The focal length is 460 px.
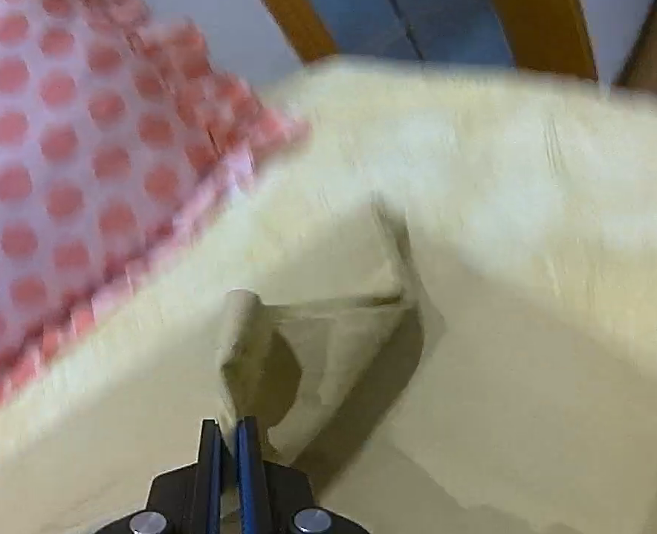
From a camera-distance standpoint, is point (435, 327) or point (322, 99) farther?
point (322, 99)

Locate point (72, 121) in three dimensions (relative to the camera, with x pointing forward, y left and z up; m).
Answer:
(0.281, 0.177, 0.111)

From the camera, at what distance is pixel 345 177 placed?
27.5cm

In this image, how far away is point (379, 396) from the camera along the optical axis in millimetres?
161

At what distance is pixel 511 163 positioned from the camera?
21.8 cm

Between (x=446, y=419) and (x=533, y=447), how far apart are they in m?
0.032

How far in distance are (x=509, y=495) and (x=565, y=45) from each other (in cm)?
147.1

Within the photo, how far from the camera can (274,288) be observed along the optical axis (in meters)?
0.223

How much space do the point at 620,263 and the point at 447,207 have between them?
90 millimetres

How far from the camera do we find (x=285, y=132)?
13.71 inches

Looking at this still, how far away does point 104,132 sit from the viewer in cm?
29.4

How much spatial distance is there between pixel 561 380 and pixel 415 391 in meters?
0.052

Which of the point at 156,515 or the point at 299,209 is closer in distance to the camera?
the point at 156,515

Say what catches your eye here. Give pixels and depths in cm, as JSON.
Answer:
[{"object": "yellow bedspread", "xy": [565, 251], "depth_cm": 16.8}]

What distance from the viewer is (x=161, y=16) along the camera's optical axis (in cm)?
45.5

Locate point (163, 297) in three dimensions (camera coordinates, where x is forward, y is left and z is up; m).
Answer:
(0.273, 0.103, -0.018)

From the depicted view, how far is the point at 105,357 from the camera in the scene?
254 millimetres

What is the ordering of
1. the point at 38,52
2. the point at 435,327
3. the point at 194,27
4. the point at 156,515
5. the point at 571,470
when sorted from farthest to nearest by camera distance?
the point at 194,27
the point at 38,52
the point at 435,327
the point at 571,470
the point at 156,515
